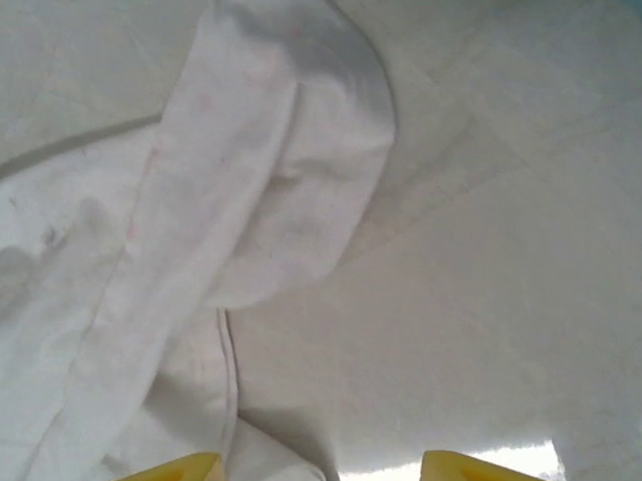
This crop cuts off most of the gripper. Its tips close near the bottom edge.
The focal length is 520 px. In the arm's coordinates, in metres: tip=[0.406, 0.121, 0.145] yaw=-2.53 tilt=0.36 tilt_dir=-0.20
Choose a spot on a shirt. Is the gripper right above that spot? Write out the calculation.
Shirt: at (292, 472)
Going straight down, the gripper lands at: (398, 306)
Error right in the image ≈ -0.049 m
Error up in the image ≈ -0.086 m
Image right, in the arm's axes = (cos(yaw), sin(yaw)) = (cos(-2.53), sin(-2.53)) = (-0.819, -0.574)
Image up, in the arm's axes = (-sin(yaw), cos(yaw)) = (0.574, -0.819)
Move = error right × image right + error up × image up = -0.049 × (-0.819, -0.574) + (-0.086) × (0.574, -0.819) = (-0.009, 0.099) m
New position = tip + move = (0.406, 0.121) + (-0.009, 0.099) = (0.397, 0.220) m
Length of the move = √((-0.009)² + 0.099²) = 0.099 m
Lined up (within 0.02 m)? 0.099 ≥ 0.02, so no
